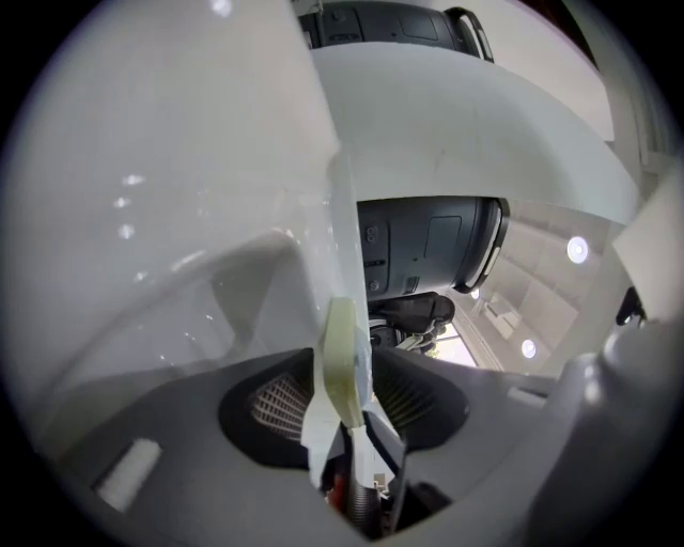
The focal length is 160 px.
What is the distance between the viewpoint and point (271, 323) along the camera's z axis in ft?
0.320

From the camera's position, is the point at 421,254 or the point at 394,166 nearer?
the point at 394,166

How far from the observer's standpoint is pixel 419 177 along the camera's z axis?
0.531ft

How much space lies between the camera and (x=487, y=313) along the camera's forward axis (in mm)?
4743

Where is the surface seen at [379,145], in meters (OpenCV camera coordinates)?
(0.039, -0.140, 0.148)

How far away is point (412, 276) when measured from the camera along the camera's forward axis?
23.80 inches

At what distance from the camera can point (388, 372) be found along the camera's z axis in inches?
3.00

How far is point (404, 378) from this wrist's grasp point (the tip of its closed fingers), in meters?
0.049

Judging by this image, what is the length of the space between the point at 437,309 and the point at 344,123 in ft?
3.842

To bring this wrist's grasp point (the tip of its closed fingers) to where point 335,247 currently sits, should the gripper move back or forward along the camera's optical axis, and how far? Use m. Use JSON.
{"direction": "forward", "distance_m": 0.047}

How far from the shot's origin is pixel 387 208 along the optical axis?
1.469ft

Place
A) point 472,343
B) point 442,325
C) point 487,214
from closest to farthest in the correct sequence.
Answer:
point 487,214 → point 442,325 → point 472,343

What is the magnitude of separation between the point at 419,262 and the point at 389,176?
0.460 meters

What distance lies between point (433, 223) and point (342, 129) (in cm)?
43.4

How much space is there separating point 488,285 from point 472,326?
68.09 inches

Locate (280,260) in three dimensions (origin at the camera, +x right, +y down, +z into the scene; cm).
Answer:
(-3.3, -0.6, 7.9)

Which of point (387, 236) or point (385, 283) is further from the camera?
point (385, 283)

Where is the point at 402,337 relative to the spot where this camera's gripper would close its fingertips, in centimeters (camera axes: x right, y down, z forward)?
(46.6, 47.3, 111.3)

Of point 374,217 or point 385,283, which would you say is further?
point 385,283

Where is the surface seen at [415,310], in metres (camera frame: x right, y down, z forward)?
(0.503, 0.268, 1.074)

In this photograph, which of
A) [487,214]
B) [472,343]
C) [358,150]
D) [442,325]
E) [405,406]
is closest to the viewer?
[405,406]

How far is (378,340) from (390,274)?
85.4cm

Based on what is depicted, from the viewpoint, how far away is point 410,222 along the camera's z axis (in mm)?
469

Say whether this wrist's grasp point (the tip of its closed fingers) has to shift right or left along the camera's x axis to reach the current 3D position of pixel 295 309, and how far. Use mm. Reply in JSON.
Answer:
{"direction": "left", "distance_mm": 39}

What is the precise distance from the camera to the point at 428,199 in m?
0.425

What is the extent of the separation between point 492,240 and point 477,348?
5.910 m

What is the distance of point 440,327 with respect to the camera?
3.608 feet
